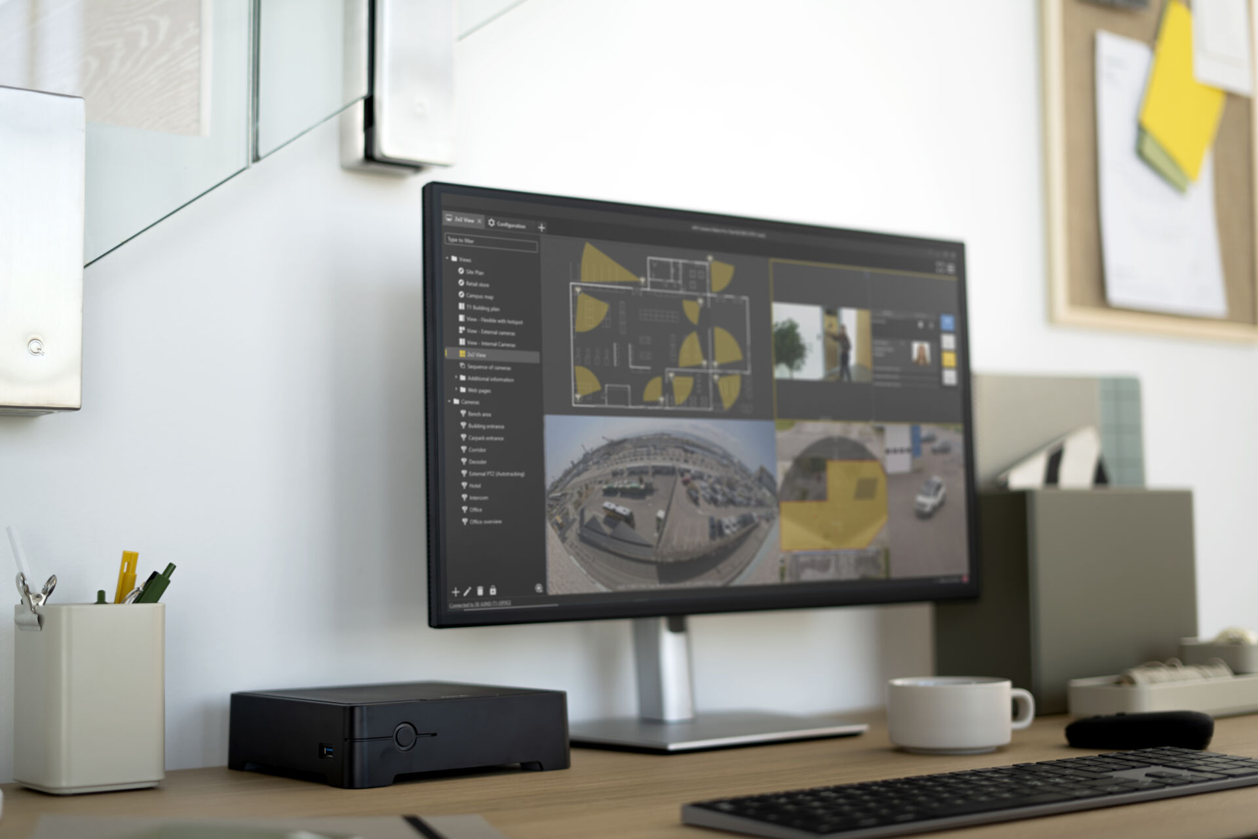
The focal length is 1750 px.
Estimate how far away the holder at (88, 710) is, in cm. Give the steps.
Endpoints: (85, 603), (85, 792)
Physical size: about 13.3 cm
Size in pixels = 792 - 603 = 189 px
Depth = focal length * physical size / size in pixels = 1750 * 13.3 / 189 = 123.1 cm
